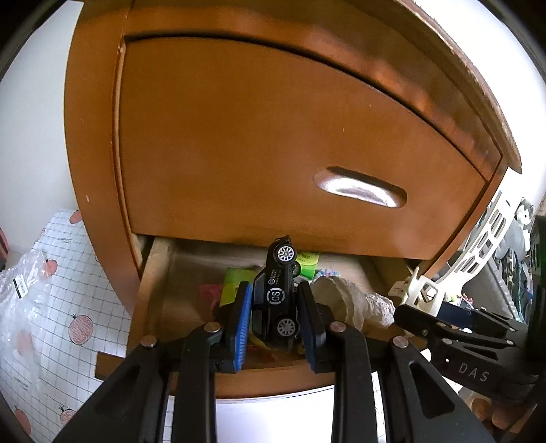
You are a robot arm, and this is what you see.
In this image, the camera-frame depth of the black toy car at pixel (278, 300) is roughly 11.2 cm.
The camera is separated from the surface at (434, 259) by 24.6 cm.
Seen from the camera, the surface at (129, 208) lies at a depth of 12.4 cm.
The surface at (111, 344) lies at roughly 26.6 cm from the camera.
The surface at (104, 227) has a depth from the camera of 12.3 cm.
